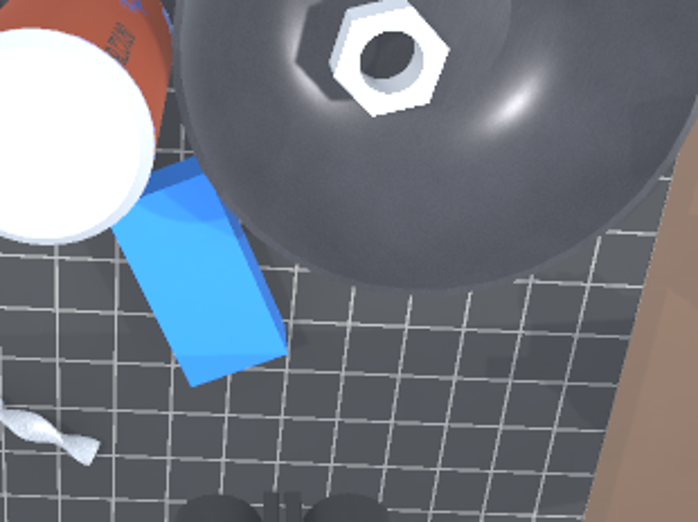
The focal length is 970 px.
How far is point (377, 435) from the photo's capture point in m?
0.48

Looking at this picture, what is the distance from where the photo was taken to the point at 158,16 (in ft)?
1.14

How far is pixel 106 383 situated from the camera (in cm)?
44.8

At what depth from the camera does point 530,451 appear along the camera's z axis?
0.49 m

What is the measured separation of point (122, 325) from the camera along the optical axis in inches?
17.13

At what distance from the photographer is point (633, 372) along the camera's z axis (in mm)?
1523

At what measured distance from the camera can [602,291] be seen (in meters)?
0.46

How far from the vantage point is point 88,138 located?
0.880ft
